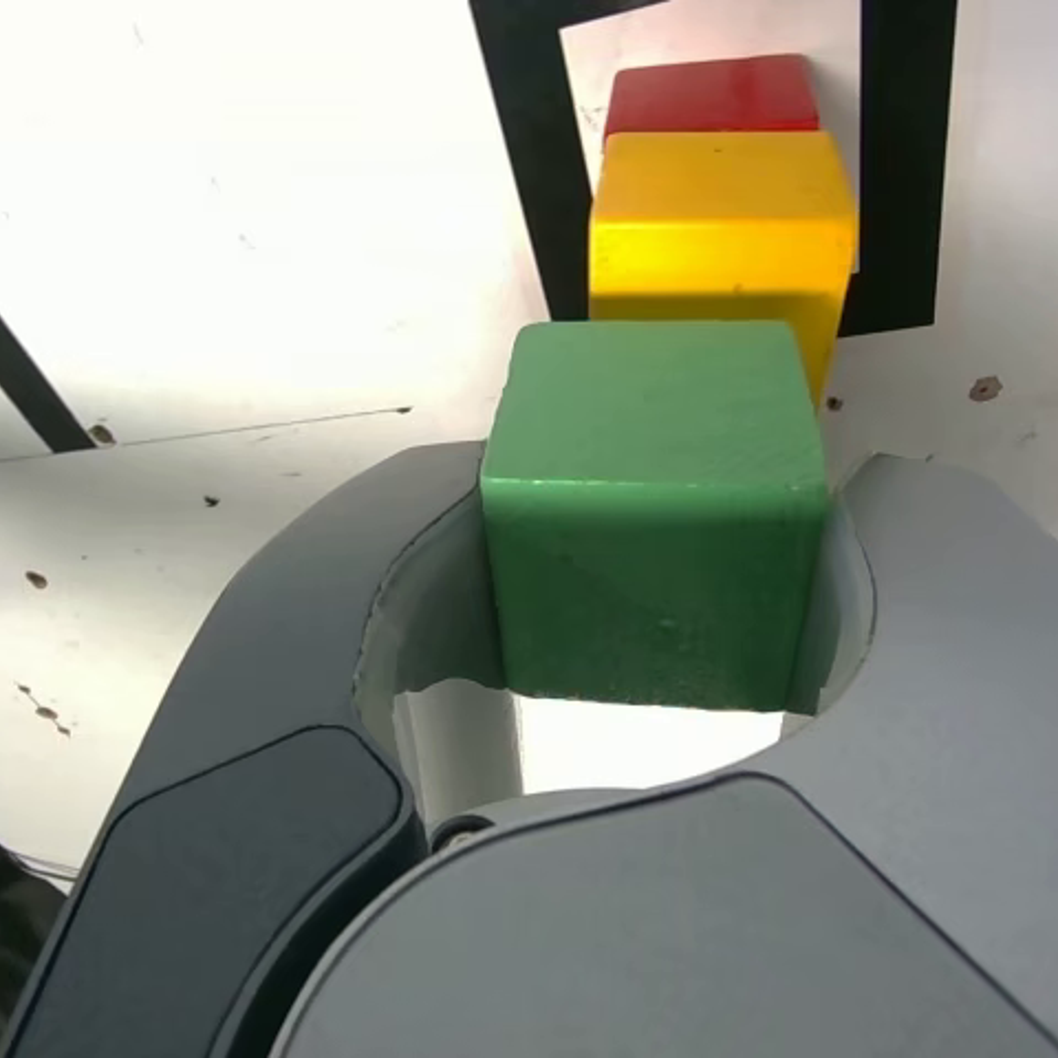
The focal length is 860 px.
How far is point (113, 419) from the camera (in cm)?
29.1
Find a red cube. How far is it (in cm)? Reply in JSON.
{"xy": [759, 93], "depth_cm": 16.9}
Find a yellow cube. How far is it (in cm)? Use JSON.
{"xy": [715, 225], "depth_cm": 12.5}
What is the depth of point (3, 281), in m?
0.258
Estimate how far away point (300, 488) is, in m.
0.299
